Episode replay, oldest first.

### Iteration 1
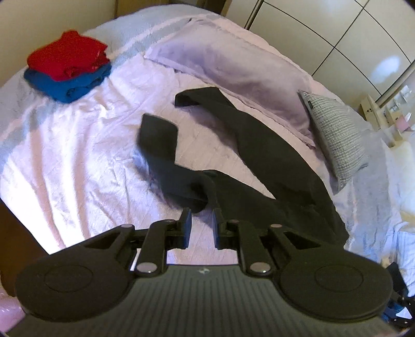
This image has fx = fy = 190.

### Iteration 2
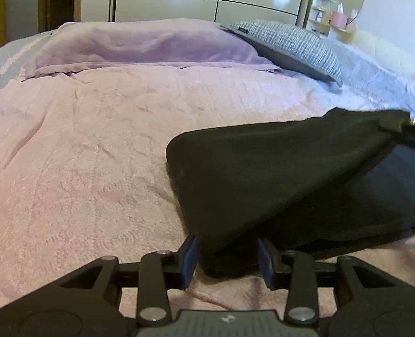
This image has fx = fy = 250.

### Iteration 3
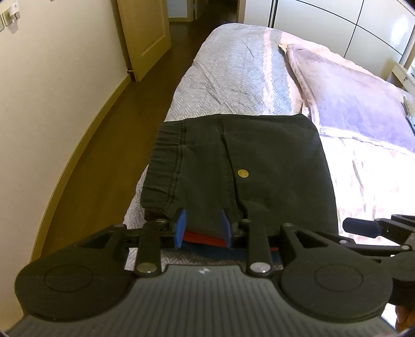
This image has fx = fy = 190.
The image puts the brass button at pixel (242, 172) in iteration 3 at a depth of 25.1 cm.
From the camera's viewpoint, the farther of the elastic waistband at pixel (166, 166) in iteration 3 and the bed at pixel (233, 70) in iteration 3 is the bed.
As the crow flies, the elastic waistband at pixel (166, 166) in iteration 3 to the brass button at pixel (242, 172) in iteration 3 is 10.4 cm.
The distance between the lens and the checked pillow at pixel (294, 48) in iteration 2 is 69.7 cm.
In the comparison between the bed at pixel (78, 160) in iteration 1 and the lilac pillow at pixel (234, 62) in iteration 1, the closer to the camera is the bed.
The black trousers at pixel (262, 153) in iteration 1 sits 59.4 cm from the camera.
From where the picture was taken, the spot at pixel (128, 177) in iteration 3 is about 115.0 cm away.
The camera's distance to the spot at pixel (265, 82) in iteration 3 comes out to 58.7 cm.
